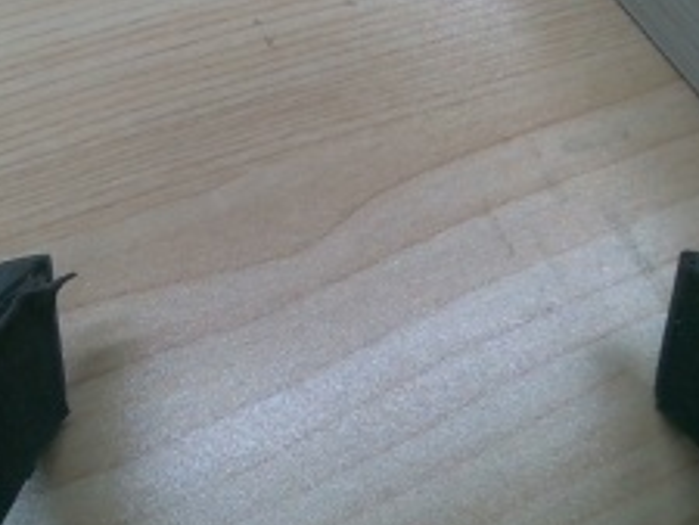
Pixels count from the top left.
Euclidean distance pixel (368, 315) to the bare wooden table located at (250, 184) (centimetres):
3.1
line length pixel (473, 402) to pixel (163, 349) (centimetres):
4.8
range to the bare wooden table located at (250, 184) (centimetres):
11.7
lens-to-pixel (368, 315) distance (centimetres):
10.7
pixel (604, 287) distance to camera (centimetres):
11.1
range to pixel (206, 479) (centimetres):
9.5
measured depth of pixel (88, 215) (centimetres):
11.3
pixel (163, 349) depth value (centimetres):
10.3
